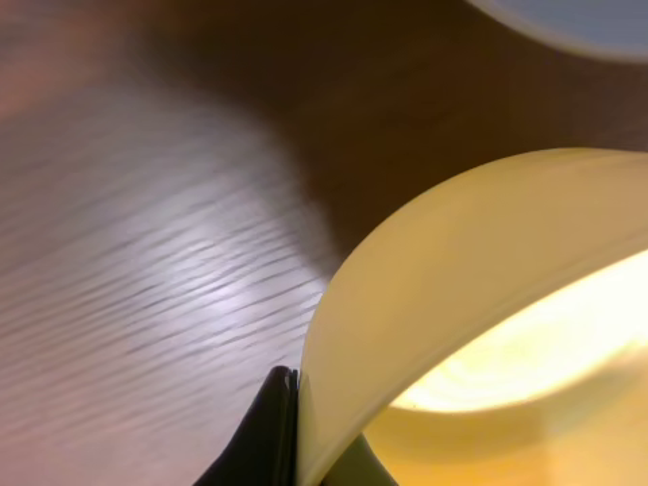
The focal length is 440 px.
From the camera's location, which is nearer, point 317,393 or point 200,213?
point 317,393

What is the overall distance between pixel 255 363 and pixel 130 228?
0.06 m

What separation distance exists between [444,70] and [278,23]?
0.04 meters

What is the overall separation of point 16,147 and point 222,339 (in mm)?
82

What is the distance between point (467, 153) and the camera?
12.2 centimetres

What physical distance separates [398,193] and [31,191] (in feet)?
0.33

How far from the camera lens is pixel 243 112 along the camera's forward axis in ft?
0.36

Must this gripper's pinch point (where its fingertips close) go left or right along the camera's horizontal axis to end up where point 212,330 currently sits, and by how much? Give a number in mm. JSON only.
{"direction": "left", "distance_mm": 30}

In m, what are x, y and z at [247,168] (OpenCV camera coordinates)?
(-0.021, -0.020, 0.116)

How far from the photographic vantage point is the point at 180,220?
121mm

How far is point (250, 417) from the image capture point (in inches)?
2.87

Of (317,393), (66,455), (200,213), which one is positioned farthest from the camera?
(66,455)

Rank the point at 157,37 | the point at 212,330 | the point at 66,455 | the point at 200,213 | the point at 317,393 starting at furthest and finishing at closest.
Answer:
the point at 66,455 > the point at 212,330 > the point at 200,213 > the point at 157,37 > the point at 317,393

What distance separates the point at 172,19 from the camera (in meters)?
0.10

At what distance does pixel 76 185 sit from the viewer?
0.11 meters

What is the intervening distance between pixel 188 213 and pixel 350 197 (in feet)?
0.15

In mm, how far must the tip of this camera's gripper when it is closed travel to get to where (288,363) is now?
60

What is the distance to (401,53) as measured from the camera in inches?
4.19

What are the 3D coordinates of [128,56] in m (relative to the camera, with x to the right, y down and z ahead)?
(-0.046, -0.044, 0.099)

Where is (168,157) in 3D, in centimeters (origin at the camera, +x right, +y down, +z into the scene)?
(-4.1, -2.3, 11.2)

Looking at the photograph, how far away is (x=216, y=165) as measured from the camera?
0.12m

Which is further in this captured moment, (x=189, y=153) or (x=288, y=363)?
(x=288, y=363)

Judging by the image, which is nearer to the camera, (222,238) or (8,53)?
(8,53)

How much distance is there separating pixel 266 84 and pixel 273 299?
65 mm

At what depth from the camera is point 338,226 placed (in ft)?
0.42

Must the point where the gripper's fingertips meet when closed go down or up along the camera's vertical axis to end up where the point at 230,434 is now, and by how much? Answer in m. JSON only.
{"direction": "down", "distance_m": 0.040}

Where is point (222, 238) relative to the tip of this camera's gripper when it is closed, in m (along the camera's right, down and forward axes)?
(-0.023, -0.036, 0.031)
